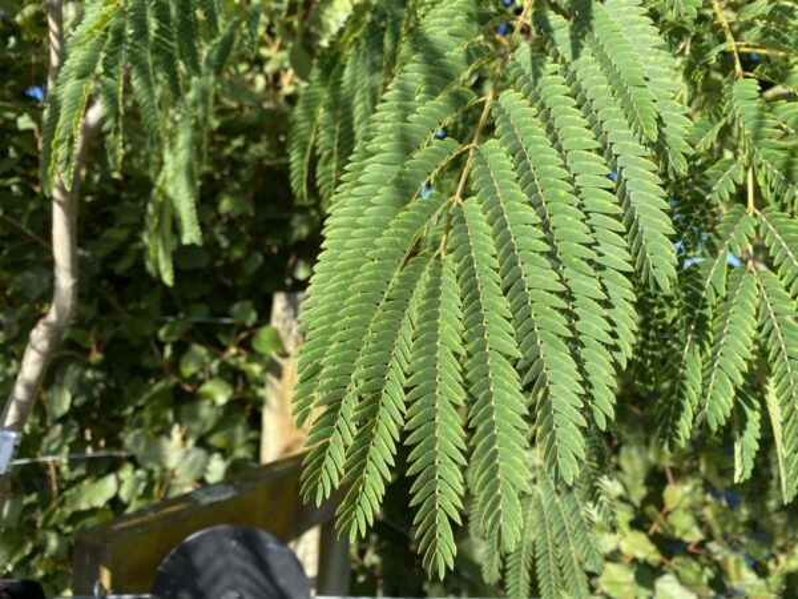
Quick check: width of the drooping frond at (490, 380), in millimeters?
Answer: ~18 millimetres.
Give an estimate of the overall length of the drooping frond at (490, 380). [millimeters]
Answer: ~125 millimetres.
Report the depth value at the drooping frond at (490, 380). [millimeters]
Answer: ~505 millimetres.
